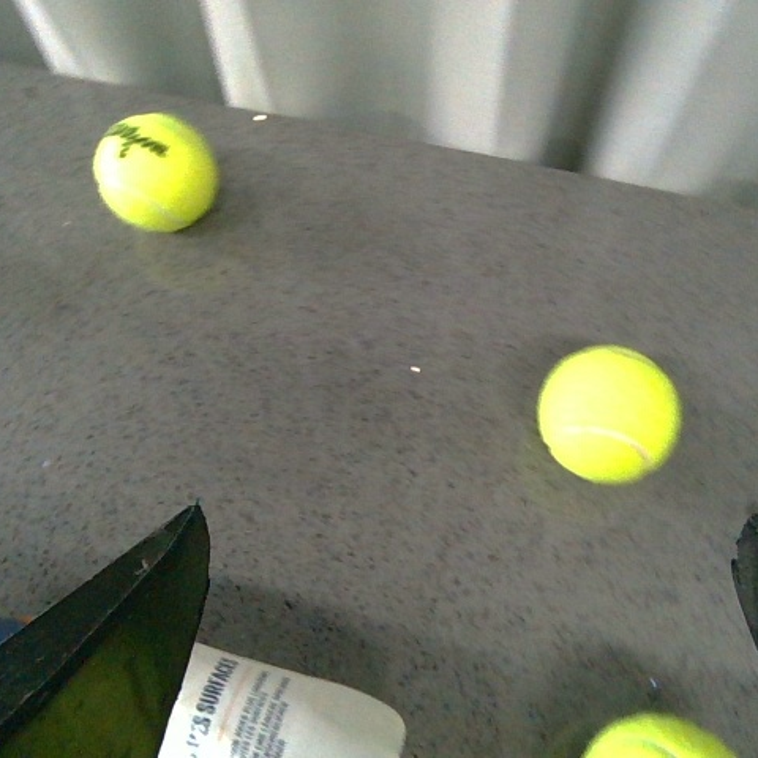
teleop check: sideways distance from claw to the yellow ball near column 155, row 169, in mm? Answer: left by 157 millimetres
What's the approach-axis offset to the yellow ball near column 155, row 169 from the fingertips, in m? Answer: 0.298 metres
